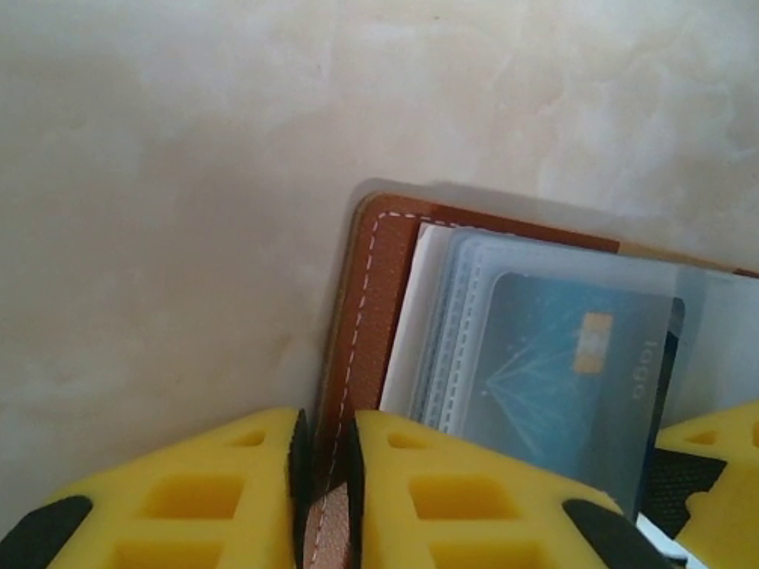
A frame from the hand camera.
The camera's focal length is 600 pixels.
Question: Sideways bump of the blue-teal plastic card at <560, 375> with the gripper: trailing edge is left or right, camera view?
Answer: Left.

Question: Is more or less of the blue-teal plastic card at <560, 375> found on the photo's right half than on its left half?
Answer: More.

